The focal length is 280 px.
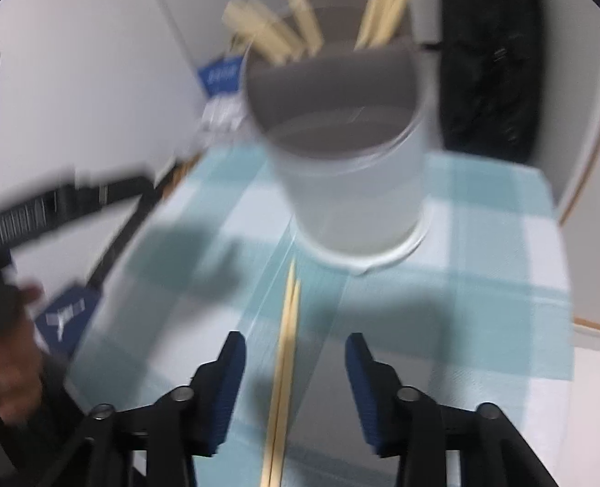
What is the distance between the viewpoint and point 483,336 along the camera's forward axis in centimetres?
15.2

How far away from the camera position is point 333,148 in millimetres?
157

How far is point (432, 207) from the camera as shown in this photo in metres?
0.231

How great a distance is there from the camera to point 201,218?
29.9 cm

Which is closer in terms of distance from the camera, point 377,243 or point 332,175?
point 332,175

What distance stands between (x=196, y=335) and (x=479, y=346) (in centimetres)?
21.1

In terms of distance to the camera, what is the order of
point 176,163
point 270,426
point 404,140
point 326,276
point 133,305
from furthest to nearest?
point 176,163, point 133,305, point 326,276, point 270,426, point 404,140

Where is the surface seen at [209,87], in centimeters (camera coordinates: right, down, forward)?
(-44.8, -79.5, 121.0)

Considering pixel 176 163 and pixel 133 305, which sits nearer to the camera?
pixel 133 305

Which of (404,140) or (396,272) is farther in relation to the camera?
(396,272)

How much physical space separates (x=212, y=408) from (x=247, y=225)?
21.7cm

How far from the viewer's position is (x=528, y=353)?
13.2cm

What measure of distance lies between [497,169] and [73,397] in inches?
20.08

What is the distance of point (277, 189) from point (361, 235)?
0.465 ft

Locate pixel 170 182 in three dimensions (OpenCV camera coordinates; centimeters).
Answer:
(-58.4, -28.6, 117.1)

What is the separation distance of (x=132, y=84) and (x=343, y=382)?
1272 millimetres

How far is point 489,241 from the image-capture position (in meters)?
0.194

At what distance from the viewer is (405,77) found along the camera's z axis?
142mm

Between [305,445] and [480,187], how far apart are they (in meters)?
0.265

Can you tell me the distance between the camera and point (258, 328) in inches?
7.93

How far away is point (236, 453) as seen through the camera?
144mm

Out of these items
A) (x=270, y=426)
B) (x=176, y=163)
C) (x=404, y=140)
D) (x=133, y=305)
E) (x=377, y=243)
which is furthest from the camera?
(x=176, y=163)

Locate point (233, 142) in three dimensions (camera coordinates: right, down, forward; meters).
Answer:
(-0.261, -0.403, 1.050)
